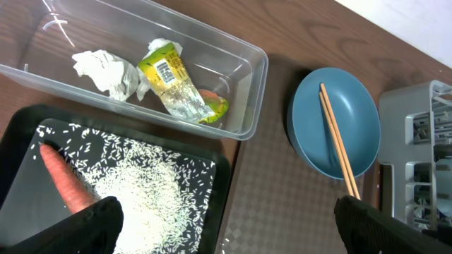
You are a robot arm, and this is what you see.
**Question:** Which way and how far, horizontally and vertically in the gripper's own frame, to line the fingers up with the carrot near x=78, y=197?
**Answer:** left 0.182 meters; down 0.128 meters

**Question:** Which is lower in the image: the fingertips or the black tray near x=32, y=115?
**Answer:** the fingertips

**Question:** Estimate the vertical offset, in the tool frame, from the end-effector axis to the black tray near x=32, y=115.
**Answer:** down 0.043 meters

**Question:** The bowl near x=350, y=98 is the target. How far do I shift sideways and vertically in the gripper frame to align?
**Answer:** right 0.247 meters; down 0.077 meters

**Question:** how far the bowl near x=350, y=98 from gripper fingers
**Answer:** 0.449 meters

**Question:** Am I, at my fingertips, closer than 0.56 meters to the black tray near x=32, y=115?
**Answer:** yes

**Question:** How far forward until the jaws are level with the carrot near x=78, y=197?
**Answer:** 0.140 meters

